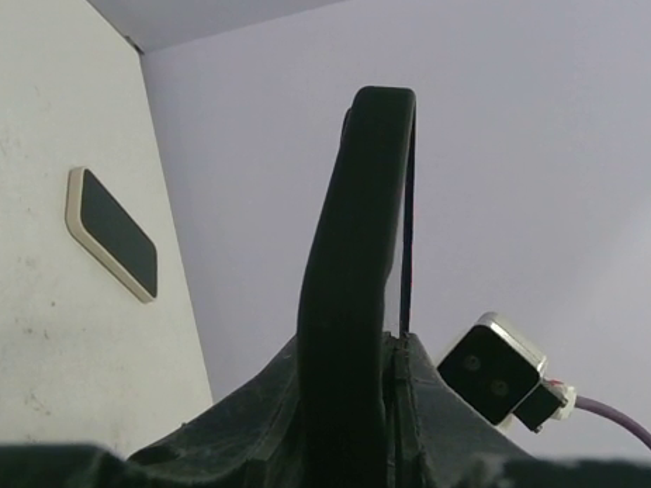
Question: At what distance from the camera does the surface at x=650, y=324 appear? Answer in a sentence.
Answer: The camera is separated from the surface at x=650, y=324 by 77.7 centimetres.

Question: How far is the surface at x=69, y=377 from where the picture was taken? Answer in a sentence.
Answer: The camera sees the surface at x=69, y=377 at a depth of 47.9 centimetres.

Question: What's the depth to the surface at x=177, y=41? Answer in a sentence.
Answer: From the look of it, the surface at x=177, y=41 is 90.7 centimetres from the camera.

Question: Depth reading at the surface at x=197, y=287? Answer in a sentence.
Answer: The estimated depth of the surface at x=197, y=287 from the camera is 85.3 centimetres.

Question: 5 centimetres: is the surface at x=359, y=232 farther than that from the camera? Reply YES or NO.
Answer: YES

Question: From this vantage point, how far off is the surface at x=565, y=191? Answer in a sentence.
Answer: Seen from the camera, the surface at x=565, y=191 lies at a depth of 81.8 centimetres.

